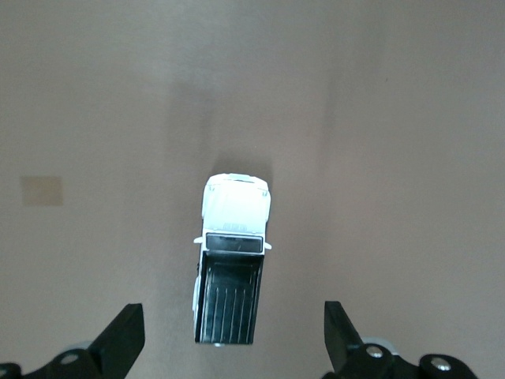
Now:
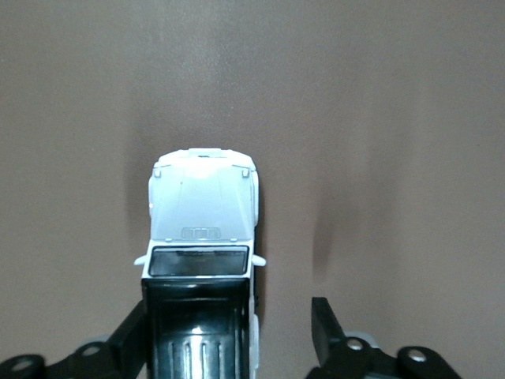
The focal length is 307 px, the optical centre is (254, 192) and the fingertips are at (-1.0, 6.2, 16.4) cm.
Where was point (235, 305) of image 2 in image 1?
[255, 269]
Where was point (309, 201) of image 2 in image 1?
[298, 210]
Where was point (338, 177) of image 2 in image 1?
[317, 196]
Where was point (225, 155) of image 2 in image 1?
[252, 181]
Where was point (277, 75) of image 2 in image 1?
[286, 130]
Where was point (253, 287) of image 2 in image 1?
[262, 259]
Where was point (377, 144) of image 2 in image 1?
[343, 178]
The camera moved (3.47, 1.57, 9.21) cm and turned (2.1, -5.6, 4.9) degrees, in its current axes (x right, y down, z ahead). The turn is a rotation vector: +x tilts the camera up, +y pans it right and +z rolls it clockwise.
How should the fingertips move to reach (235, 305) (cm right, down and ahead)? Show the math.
Match in image 1: (255, 269)
Lens distortion: small
Corrected for the turn = (255, 269) rotated by (-2.1, 5.6, -4.9) degrees = (292, 280)
Shift in x = 292 - 235 = 57 px
Pixels from centre = 292 - 254 = 38 px
Depth = (focal length * move right - pixels from centre * move ahead) / shift = (307 * 3.47 - 38 * 9.21) / 57 = (1065.29 - 349.98) / 57 = 715.31 / 57 = 12.5 cm
Right of the camera = (x - centre x) * depth / focal length = (235 - 254) * 12.5 / 307 = -0.8 cm
Down from the camera = (y - centre y) * depth / focal length = (305 - 192) * 12.5 / 307 = 4.6 cm
From the fingertips = (right, down, depth) - fingertips = (-0.8, 4.6, 12.5) - (-1.0, 6.2, 16.4) = (0.2, -1.6, -3.9) cm
Would the fingertips close on that exact spot? no
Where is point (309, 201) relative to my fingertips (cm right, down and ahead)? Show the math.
Match in image 1: (298, 210)
Lens distortion: small
Corrected for the turn = (298, 210) rotated by (-2.1, 5.6, -4.9) degrees = (331, 217)
Shift in x = 331 - 309 = 22 px
Pixels from centre = 331 - 254 = 77 px
Depth = (focal length * move right - pixels from centre * move ahead) / shift = (307 * 3.47 - 77 * 9.21) / 22 = (1065.29 - 709.17) / 22 = 356.12 / 22 = 16.2 cm
Right of the camera = (x - centre x) * depth / focal length = (309 - 254) * 16.2 / 307 = 2.9 cm
Down from the camera = (y - centre y) * depth / focal length = (201 - 192) * 16.2 / 307 = 0.5 cm
From the fingertips = (right, down, depth) - fingertips = (2.9, 0.5, 16.2) - (-1.0, 6.2, 16.4) = (3.9, -5.7, -0.2) cm
Would the fingertips close on that exact spot? no
